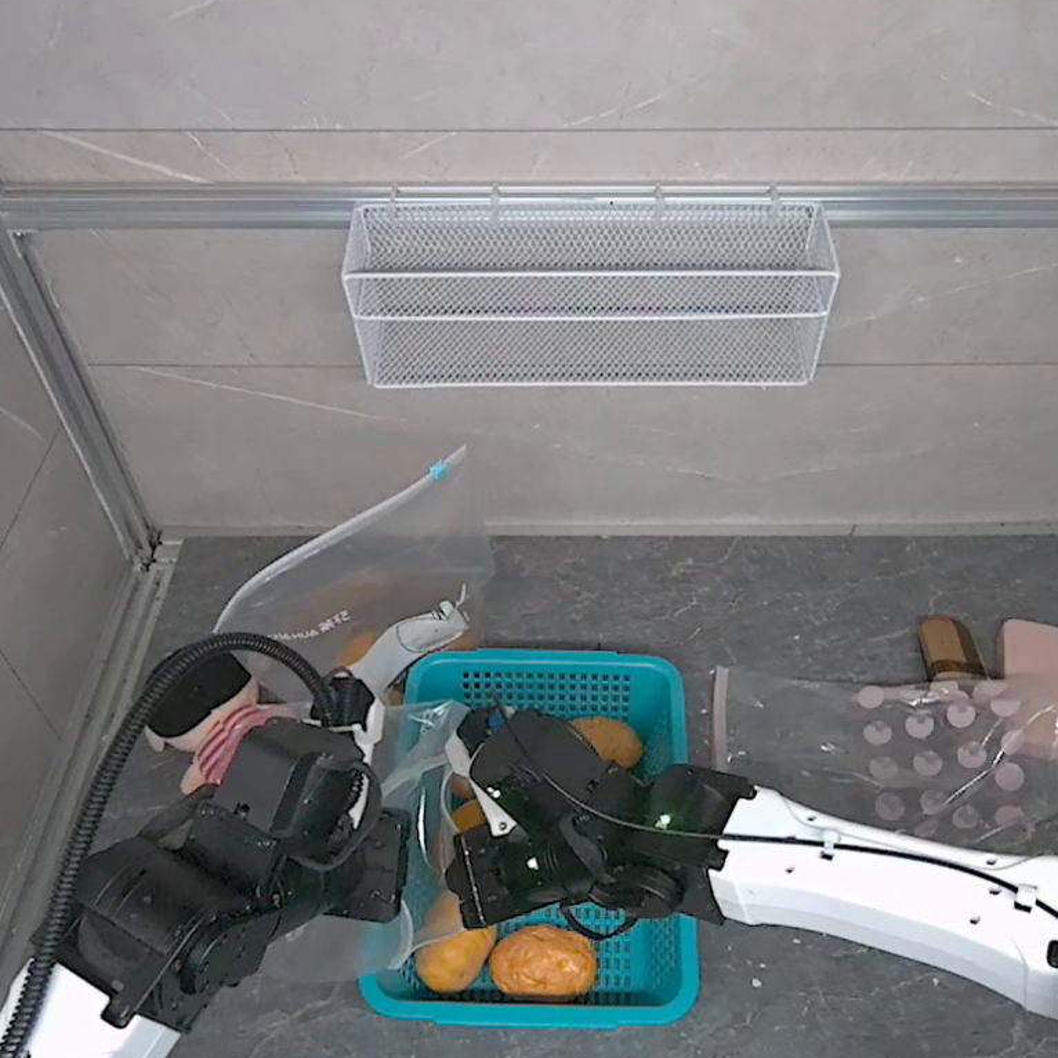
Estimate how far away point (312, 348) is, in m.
1.062
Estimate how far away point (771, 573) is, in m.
1.209
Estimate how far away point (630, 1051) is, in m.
0.849
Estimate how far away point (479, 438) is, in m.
1.173
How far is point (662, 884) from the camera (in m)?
0.563
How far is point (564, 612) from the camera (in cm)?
116.3
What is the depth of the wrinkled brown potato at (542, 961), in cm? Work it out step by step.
Opposite edges: (486, 961), (597, 961)
Actual size ≈ 9.3 cm
Apparent size = 597 − 486 = 111 px
Focal length ≈ 1010 px
Distance from the camera = focal length × actual size ÷ apparent size = 1010 × 9.3 ÷ 111 = 84.6 cm
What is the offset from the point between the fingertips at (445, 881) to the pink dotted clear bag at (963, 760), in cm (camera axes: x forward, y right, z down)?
17.2, 46.7, -7.0
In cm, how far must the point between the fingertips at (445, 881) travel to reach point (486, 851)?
10.3
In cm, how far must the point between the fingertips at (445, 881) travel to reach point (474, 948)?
11.0
